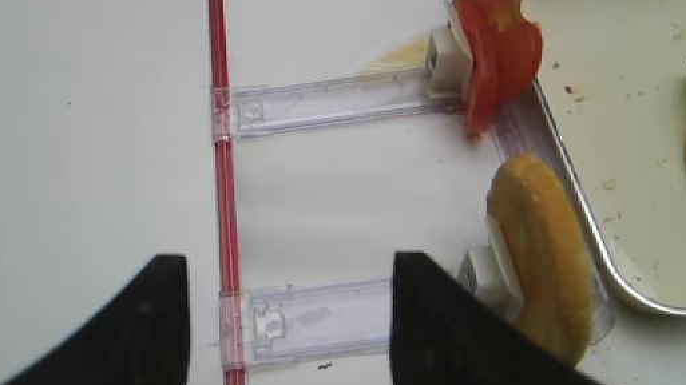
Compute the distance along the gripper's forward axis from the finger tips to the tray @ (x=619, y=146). 240 mm or so.
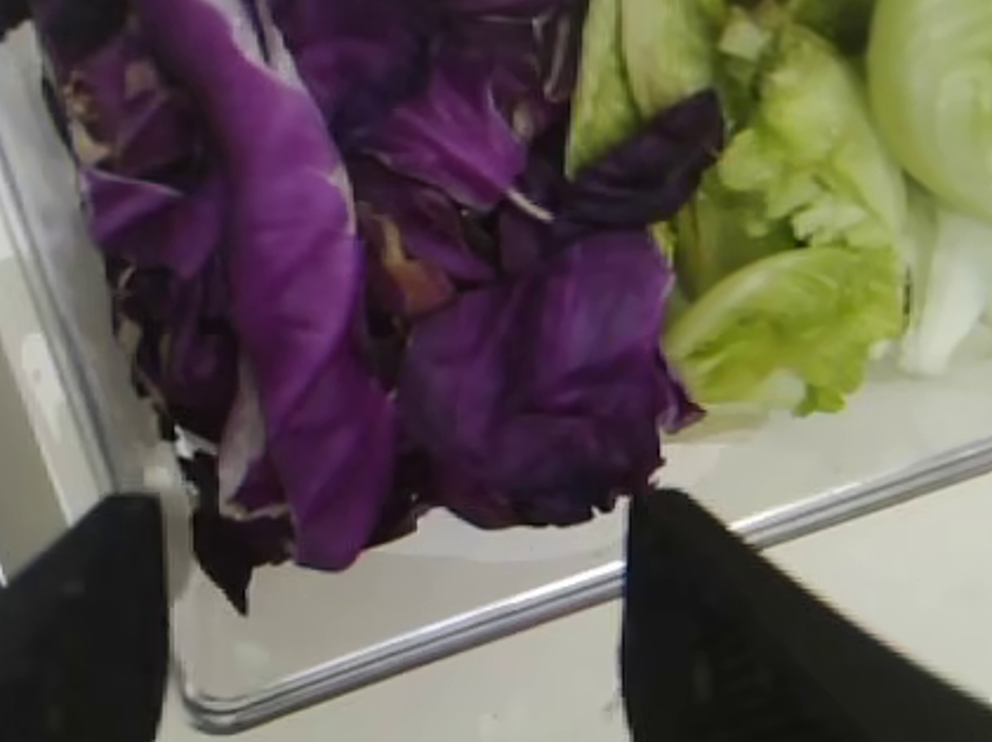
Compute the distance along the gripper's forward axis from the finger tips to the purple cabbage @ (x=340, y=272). 64 mm or so.
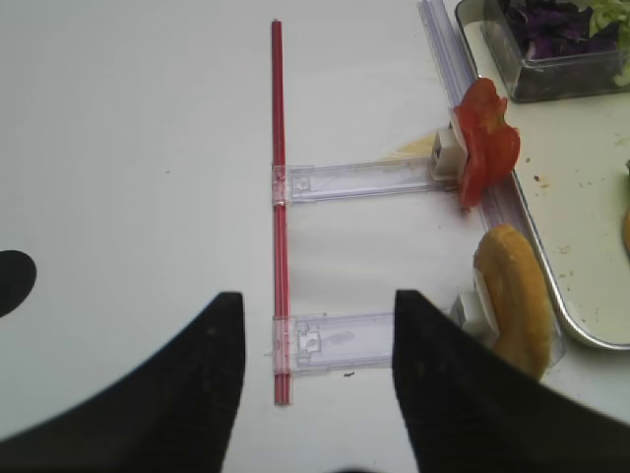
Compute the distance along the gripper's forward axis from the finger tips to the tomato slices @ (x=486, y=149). 245 mm or so.
